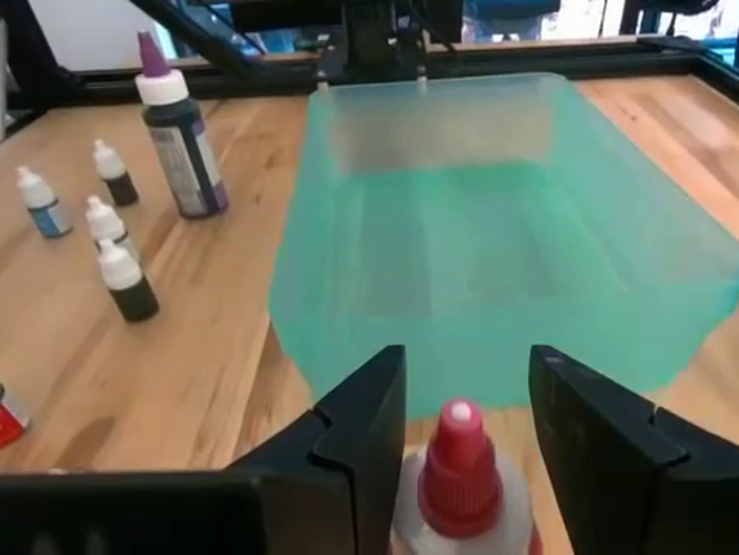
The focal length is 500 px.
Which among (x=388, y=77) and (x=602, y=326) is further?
(x=388, y=77)

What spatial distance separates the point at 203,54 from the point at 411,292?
41.1cm

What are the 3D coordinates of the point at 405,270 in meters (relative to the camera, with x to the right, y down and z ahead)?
(0.023, -0.004, 0.300)

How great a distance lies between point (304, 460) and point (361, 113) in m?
0.344

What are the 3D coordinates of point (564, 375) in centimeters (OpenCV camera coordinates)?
(3.4, 1.7, 8.4)

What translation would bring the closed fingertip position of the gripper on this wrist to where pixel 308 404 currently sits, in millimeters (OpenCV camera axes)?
(-50, 38, 123)

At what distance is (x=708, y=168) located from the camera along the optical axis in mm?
362

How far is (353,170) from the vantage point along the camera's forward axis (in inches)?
15.87

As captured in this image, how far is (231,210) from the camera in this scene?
14.89 inches

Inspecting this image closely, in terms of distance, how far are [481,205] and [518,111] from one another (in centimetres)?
8.3

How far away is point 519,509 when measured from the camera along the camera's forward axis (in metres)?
0.087

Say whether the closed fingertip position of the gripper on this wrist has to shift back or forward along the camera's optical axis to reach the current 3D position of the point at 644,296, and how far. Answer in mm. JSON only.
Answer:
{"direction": "forward", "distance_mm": 58}

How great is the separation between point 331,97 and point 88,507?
0.360 m

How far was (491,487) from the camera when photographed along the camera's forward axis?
0.269ft

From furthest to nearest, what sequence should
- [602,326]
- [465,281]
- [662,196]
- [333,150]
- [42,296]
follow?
[333,150] → [42,296] → [465,281] → [662,196] → [602,326]

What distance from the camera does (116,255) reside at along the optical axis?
27.0cm

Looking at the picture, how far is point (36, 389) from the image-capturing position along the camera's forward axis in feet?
0.841

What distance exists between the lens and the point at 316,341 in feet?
0.562

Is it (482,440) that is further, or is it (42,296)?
(42,296)

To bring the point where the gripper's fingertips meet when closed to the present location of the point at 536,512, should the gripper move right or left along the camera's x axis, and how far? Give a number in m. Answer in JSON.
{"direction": "right", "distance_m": 0.039}

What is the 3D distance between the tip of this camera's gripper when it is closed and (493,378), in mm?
97

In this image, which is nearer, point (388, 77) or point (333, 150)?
point (333, 150)

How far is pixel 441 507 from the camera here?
82mm

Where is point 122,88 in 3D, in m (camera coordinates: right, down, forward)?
(-0.268, -0.207, 0.579)

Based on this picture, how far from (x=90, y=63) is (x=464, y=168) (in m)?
0.679

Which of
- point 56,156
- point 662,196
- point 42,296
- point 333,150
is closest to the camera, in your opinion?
point 662,196

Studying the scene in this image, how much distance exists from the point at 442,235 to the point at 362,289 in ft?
0.234
